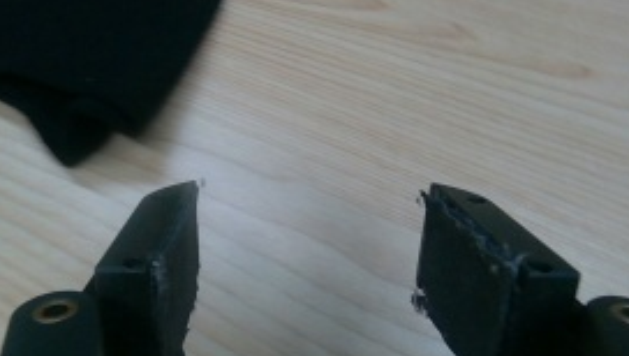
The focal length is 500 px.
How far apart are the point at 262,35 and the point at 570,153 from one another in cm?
12.1

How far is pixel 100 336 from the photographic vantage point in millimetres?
61

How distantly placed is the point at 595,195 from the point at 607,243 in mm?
18

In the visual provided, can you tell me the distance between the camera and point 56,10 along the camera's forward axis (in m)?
0.18

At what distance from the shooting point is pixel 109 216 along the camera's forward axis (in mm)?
157

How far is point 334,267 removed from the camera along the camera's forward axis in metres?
0.16

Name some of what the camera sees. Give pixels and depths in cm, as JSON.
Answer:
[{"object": "folded sock", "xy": [58, 28], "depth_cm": 17.9}]

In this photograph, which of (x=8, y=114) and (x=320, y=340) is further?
(x=8, y=114)

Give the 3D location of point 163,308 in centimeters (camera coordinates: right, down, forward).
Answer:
(-2.2, 1.9, 7.2)

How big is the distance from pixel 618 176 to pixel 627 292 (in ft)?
0.14

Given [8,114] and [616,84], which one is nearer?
[8,114]

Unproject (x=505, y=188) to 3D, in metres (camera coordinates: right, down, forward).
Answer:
(0.063, 0.004, 0.176)

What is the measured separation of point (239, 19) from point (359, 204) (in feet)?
0.31

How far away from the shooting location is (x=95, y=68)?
0.17 meters

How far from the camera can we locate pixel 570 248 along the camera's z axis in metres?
0.17

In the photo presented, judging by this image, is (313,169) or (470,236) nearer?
(470,236)

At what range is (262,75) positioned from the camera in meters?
0.19

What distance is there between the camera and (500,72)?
203mm
